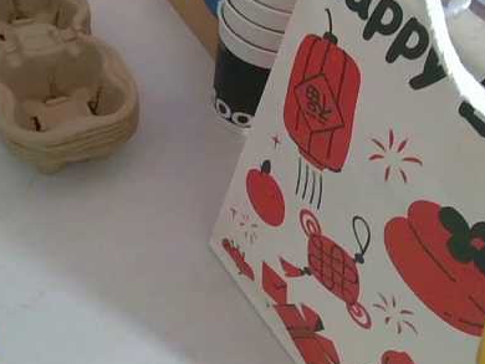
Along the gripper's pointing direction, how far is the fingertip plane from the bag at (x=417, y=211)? 91 mm
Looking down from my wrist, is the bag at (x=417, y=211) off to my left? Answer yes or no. No
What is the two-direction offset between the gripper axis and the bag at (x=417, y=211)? Right by 71 mm; down by 26 mm
